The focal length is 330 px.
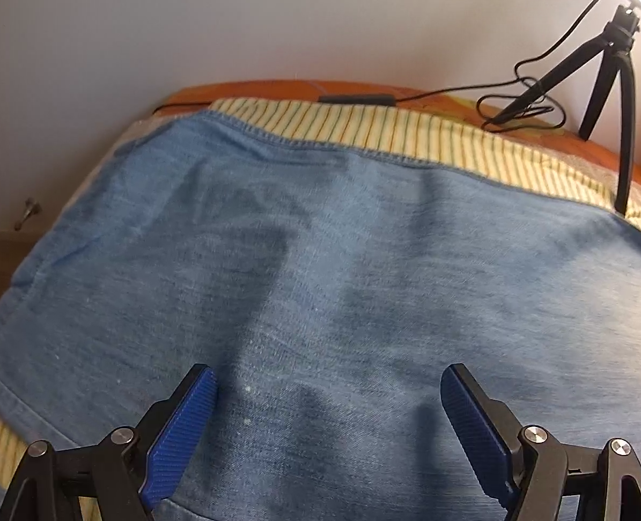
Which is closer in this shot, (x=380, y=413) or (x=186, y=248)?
(x=380, y=413)

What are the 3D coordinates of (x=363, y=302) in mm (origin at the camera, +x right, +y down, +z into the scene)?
(16, 16, 123)

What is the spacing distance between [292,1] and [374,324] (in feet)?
0.951

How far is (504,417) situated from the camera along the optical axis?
7.1 cm

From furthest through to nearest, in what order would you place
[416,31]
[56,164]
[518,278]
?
[56,164]
[416,31]
[518,278]

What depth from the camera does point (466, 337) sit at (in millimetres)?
109

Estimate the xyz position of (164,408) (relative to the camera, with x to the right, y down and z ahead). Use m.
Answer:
(-0.044, 0.041, 0.078)

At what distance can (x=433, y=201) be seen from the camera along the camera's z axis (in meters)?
0.152

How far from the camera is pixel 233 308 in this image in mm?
118

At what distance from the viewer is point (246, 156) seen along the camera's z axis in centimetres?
19.1

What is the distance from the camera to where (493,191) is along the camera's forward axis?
157mm

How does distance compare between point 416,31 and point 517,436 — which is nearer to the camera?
point 517,436

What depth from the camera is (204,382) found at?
0.096 meters

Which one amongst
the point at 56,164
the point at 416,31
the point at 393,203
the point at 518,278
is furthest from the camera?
the point at 56,164

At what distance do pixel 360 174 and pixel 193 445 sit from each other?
148 mm

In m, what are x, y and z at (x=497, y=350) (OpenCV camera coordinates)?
(0.064, 0.032, 0.104)

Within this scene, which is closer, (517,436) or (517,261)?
(517,436)

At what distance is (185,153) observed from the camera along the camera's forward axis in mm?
188

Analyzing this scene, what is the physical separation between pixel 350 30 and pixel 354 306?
0.268 metres

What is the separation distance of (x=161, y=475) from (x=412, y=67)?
0.346 m

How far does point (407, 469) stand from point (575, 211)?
177mm

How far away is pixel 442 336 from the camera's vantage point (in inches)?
4.37

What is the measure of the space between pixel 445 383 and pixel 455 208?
8.5cm
